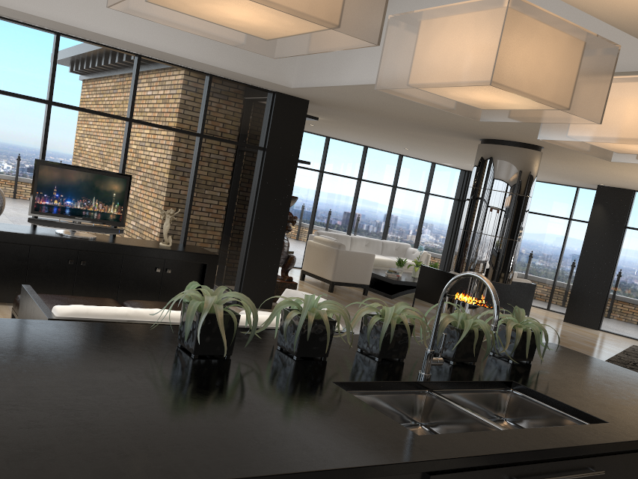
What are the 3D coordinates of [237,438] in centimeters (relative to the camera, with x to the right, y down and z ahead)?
(-19, 46, 149)

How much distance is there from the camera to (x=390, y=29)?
236 cm

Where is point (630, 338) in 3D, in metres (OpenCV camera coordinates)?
(5.89, 1.88, 12.56)

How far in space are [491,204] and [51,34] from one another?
5.66 meters

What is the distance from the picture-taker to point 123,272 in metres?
6.93

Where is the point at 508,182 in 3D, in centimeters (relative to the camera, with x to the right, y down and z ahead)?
(248, -74, 881)

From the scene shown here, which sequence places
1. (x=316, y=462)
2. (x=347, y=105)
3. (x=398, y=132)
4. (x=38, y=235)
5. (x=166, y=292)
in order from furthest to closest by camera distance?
(x=398, y=132) > (x=347, y=105) > (x=166, y=292) > (x=38, y=235) > (x=316, y=462)

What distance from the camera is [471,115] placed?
2662 mm

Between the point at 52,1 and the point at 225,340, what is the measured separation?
535cm

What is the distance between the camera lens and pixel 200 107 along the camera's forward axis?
785cm

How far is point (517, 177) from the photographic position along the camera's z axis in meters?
8.77

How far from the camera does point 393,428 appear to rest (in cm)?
177

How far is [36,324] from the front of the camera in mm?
2108

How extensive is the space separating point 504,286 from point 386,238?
402 cm

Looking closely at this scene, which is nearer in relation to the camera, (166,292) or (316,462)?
(316,462)

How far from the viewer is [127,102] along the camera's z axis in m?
7.38

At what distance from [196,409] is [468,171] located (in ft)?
48.4

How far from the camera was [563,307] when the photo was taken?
14.5 meters

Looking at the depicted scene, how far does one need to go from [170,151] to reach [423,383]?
19.7 ft

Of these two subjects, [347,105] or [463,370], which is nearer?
[463,370]

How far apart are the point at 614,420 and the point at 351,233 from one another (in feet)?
39.6

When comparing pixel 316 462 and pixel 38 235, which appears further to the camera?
pixel 38 235

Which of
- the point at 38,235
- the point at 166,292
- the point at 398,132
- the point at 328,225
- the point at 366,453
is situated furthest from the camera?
the point at 328,225
